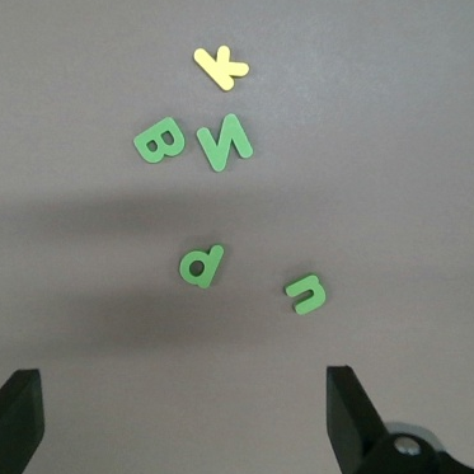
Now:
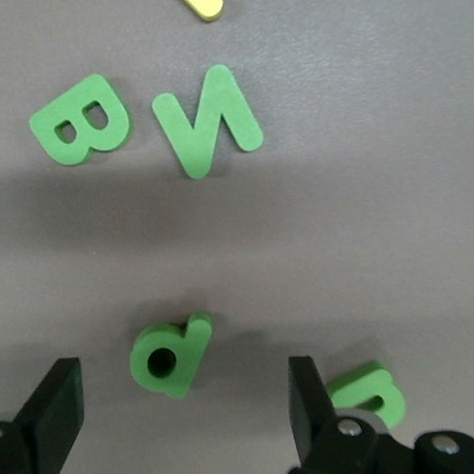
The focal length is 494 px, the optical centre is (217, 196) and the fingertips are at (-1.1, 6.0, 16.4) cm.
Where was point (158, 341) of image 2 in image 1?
[195, 256]
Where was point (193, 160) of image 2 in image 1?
[217, 162]
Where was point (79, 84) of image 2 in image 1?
[160, 122]
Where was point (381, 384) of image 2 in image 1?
[313, 283]
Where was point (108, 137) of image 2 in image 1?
[173, 149]
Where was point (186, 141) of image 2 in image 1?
[213, 152]
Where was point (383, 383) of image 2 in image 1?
[313, 282]
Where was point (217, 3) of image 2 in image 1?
[231, 83]
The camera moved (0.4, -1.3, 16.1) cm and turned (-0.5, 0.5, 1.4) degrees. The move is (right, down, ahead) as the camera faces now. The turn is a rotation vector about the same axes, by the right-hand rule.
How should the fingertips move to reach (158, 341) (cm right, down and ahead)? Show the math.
Same point in image 1: (195, 256)
Lens distortion: small
Without the rotation = (195, 256) rotated by (0.5, -0.5, -1.4) degrees = (192, 252)
Disparity in y = 252 - 341 = -89 px
Pixels from centre = 252 - 196 = 56 px
Depth = (focal length * move down - pixels from centre * move ahead) / disparity = (494 * (-1.3) - 56 * 16.1) / (-89) = (-642.2 - 901.6) / (-89) = -1543.8 / (-89) = 17.3 cm
Right of the camera = (x - centre x) * depth / focal length = (158 - 217) * 17.3 / 494 = -2.1 cm
Down from the camera = (y - centre y) * depth / focal length = (341 - 196) * 17.3 / 494 = 5.1 cm
From the fingertips = (right, down, depth) - fingertips = (-2.1, 5.1, 17.3) - (-1.1, 6.0, 16.4) = (-1.0, -0.9, 0.9) cm
Between the fingers? maybe
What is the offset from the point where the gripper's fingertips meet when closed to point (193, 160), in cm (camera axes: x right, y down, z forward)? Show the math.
Same point in image 1: (217, 162)
Lens distortion: small, but the point shifts too little to triangulate reliably
Depth ~ 16.9 cm
Right of the camera = (x - centre x) * depth / focal length = (193 - 217) * 16.9 / 494 = -0.8 cm
Down from the camera = (y - centre y) * depth / focal length = (160 - 196) * 16.9 / 494 = -1.2 cm
From the fingertips = (right, down, depth) - fingertips = (-0.8, -1.2, 16.9) - (-1.1, 6.0, 16.4) = (0.3, -7.2, 0.5) cm
Between the fingers? no
